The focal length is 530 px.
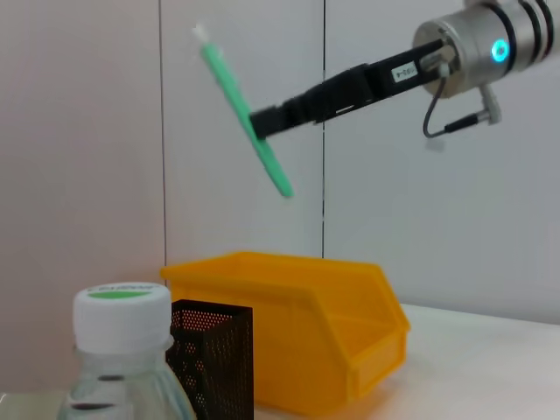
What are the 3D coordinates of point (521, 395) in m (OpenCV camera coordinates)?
(0.238, 0.176, 0.517)

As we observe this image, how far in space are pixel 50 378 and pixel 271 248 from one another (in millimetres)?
380

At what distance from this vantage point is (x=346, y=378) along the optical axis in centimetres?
43.0

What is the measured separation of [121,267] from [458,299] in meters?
0.540

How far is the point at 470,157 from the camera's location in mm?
821

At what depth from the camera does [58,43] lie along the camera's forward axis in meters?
0.481

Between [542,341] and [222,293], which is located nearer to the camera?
[222,293]

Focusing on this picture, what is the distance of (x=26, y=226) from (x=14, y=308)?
71mm

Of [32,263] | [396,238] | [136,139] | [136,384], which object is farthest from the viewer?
[396,238]

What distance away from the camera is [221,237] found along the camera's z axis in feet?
2.283

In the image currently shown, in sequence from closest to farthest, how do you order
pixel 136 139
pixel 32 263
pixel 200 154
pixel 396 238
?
1. pixel 32 263
2. pixel 136 139
3. pixel 200 154
4. pixel 396 238

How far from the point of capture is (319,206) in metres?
0.927

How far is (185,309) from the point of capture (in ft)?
1.475

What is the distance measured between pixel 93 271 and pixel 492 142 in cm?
59.9

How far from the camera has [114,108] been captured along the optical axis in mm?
537

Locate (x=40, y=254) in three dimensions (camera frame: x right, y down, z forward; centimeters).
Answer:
(-20.7, 3.7, 47.6)

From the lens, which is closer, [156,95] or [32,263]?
[32,263]

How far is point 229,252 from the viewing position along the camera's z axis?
71.0 cm

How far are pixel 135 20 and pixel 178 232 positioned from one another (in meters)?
0.234

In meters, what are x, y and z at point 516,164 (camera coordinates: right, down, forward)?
(0.357, -0.070, 0.793)

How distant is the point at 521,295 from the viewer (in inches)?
31.54

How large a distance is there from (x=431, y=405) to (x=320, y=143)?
52.1 centimetres

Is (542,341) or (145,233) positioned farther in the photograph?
(542,341)
